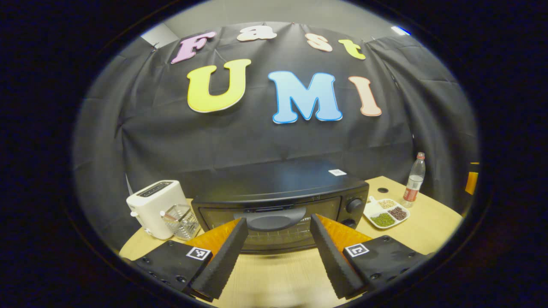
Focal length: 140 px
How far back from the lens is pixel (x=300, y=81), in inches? Roughly 23.0 inches
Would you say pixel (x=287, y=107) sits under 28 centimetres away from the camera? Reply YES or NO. NO
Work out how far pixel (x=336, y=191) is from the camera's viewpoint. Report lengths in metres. Roughly 0.220 metres
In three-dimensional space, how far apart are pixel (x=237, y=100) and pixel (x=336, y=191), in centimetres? Roughly 57.3 centimetres
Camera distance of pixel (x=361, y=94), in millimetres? Roughly 606 millimetres
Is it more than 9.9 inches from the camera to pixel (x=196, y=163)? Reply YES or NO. YES
